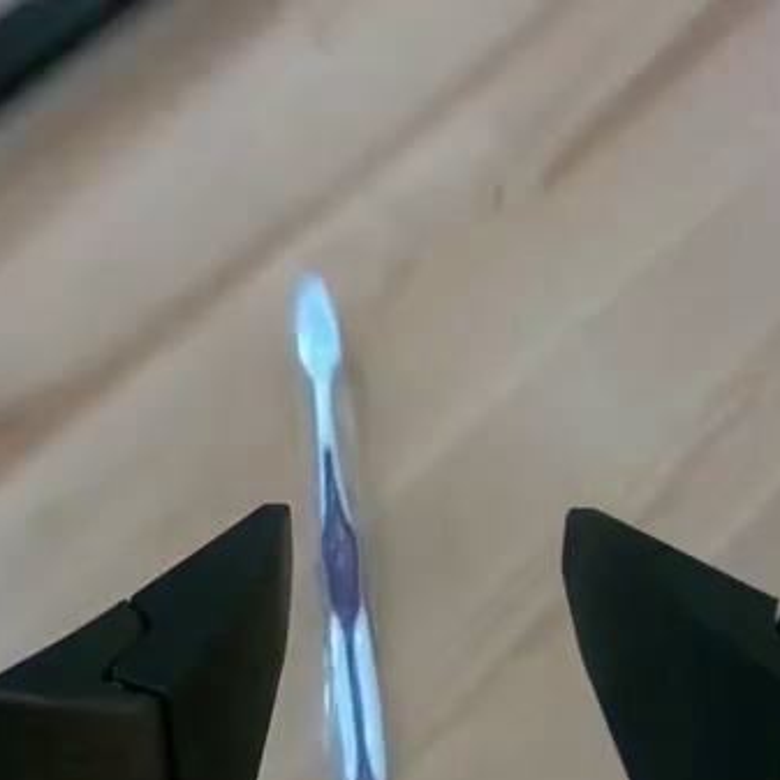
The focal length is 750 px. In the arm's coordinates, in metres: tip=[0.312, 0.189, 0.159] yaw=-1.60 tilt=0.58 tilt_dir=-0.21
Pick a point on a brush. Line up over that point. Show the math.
Brush: at (329, 484)
Going straight down, the gripper lands at: (346, 575)
Error right in the image ≈ -0.006 m
Error up in the image ≈ 0.030 m
Image right, in the arm's axes = (cos(yaw), sin(yaw)) = (cos(-1.60), sin(-1.60)) = (-0.029, -1.000)
Image up, in the arm's axes = (-sin(yaw), cos(yaw)) = (1.000, -0.029)
Move = error right × image right + error up × image up = -0.006 × (-0.029, -1.000) + 0.030 × (1.000, -0.029) = (0.030, 0.005) m
New position = tip + move = (0.312, 0.189) + (0.030, 0.005) = (0.342, 0.194) m
Length of the move = √(0.030² + 0.005²) = 0.030 m
Lined up already (within 0.02 m)? 0.030 ≥ 0.02, so no
